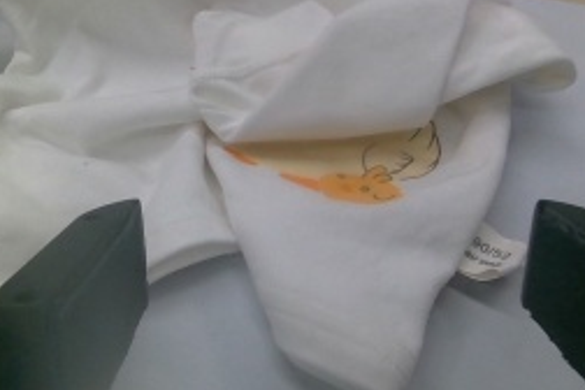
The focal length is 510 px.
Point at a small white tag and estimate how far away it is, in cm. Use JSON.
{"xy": [493, 254], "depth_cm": 17.1}
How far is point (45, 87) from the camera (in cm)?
25.6
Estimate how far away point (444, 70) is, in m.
0.194
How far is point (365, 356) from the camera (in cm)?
14.7
